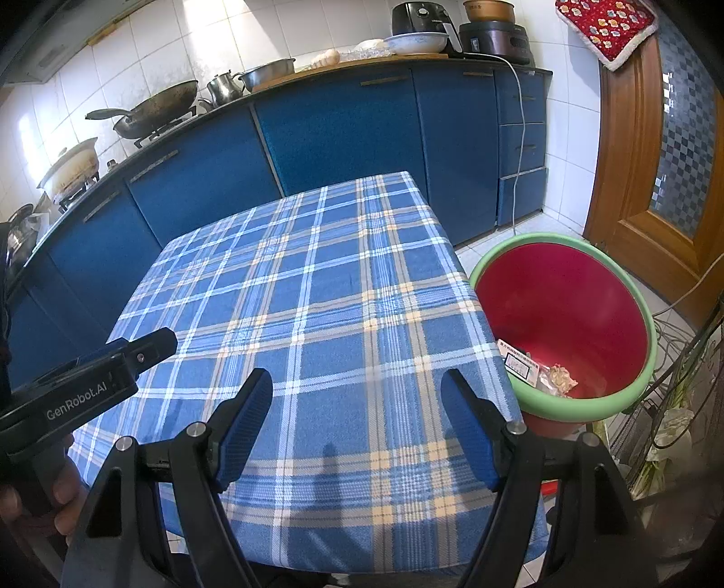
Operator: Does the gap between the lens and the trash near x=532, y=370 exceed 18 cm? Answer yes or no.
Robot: Yes.
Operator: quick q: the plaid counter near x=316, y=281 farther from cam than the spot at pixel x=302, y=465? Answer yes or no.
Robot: Yes.
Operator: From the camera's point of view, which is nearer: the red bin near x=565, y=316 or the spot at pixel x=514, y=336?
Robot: It's the red bin near x=565, y=316.
